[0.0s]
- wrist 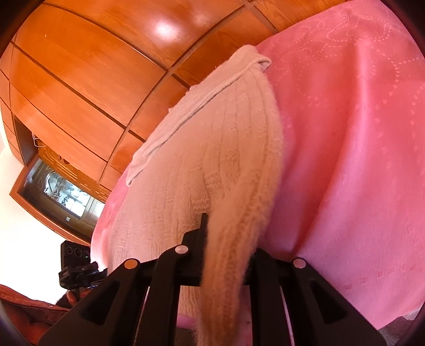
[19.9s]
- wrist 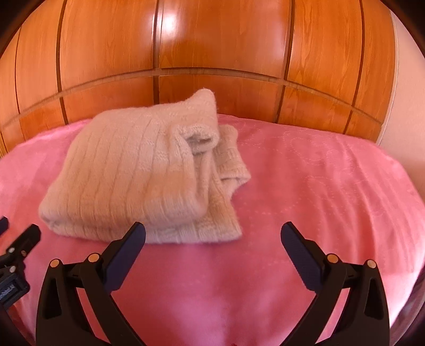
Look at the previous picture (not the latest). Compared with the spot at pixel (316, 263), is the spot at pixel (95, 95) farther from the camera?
yep
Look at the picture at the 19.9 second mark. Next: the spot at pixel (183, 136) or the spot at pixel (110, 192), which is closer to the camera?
Comparing the spot at pixel (183, 136) with the spot at pixel (110, 192), the nearer to the camera is the spot at pixel (110, 192).
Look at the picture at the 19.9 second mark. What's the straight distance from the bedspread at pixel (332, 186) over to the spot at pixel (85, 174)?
distance from the bedspread at pixel (332, 186) to the spot at pixel (85, 174) is roughly 359 millimetres
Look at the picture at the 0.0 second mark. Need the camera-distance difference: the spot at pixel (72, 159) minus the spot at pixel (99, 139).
With the spot at pixel (99, 139) set to zero depth, the spot at pixel (72, 159) sits at 135 millimetres.
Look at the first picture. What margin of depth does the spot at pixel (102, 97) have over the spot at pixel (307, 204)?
Taking the spot at pixel (307, 204) as the reference, the spot at pixel (102, 97) is farther away by 467 millimetres.
